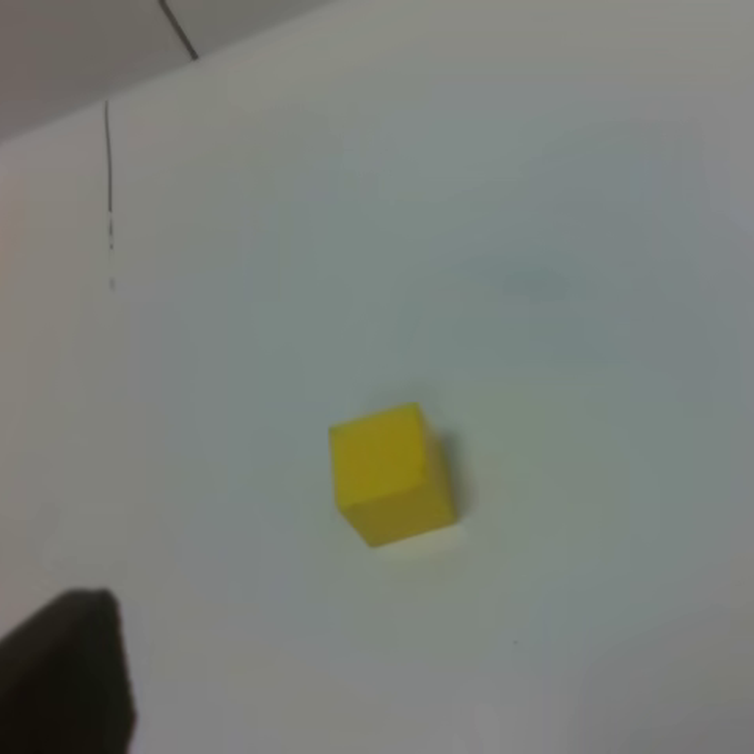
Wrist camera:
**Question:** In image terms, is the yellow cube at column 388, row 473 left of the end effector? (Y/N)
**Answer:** Y

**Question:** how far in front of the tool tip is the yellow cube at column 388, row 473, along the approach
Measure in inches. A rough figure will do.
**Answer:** 10 inches

